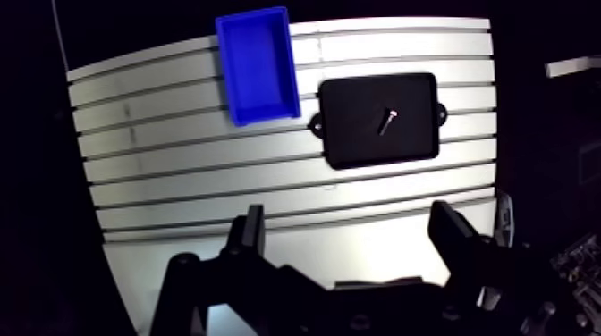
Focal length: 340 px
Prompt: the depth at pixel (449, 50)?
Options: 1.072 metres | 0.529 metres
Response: 0.529 metres

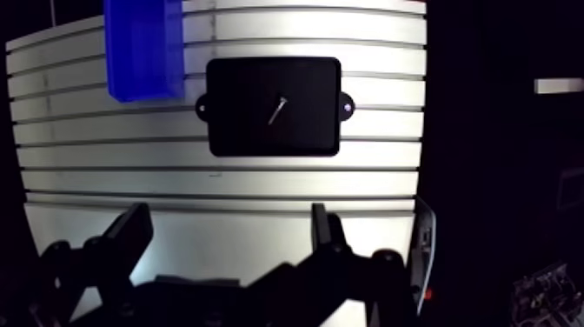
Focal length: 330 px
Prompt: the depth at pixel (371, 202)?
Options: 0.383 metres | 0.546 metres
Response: 0.546 metres

